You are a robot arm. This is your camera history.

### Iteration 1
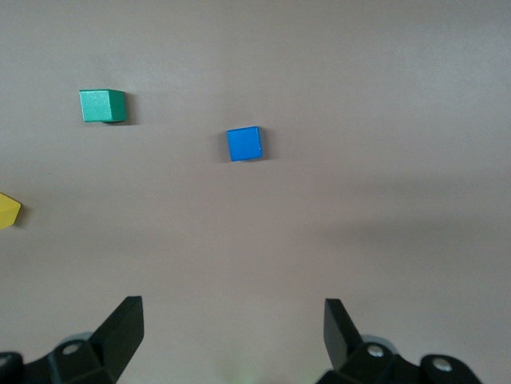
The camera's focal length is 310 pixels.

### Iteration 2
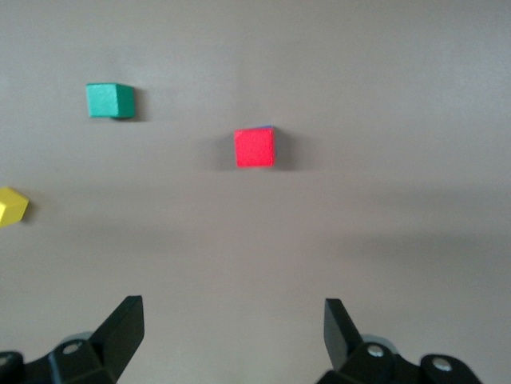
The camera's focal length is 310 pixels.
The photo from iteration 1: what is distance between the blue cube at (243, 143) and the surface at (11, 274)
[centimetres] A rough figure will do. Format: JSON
{"value_cm": 55}
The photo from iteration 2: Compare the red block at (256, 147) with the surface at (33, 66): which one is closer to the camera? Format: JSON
{"value": "red block at (256, 147)"}
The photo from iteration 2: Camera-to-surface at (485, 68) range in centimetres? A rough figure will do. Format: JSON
{"value_cm": 44}
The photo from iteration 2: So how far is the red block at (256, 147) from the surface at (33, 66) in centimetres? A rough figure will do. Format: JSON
{"value_cm": 42}
